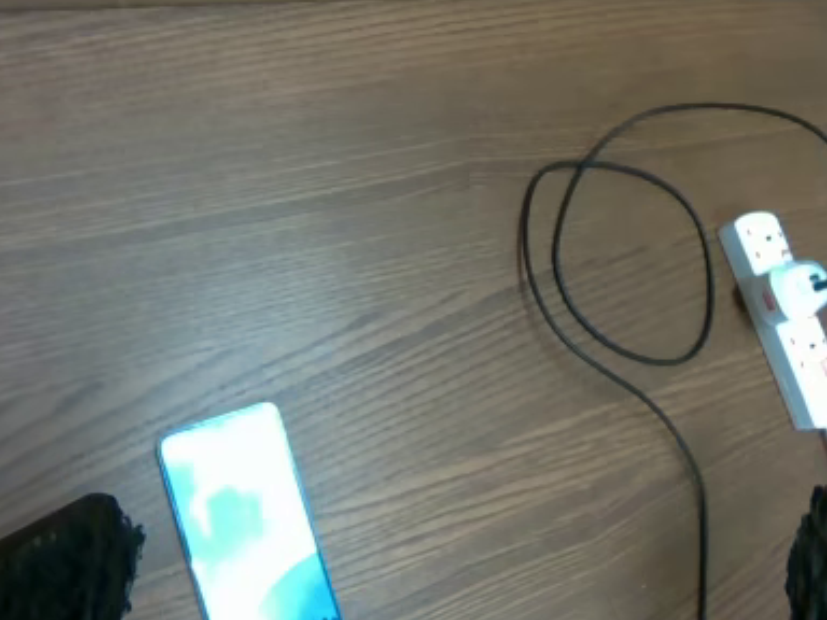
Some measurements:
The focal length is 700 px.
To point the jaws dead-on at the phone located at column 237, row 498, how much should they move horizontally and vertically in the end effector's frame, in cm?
Left by 14.7 cm, down by 24.0 cm
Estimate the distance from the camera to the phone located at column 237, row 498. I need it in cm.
43.9 cm
